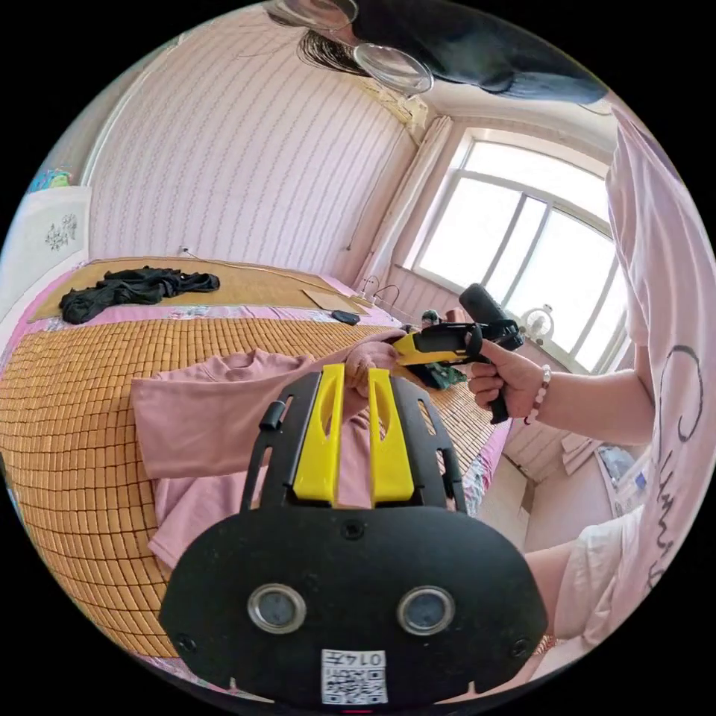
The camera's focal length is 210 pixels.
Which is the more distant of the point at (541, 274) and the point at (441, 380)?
the point at (541, 274)
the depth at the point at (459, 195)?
133.4 cm
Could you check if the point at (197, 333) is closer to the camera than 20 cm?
no
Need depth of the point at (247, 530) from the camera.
4.1 cm
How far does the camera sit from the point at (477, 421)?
64.3 cm
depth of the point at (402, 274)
173.0 cm
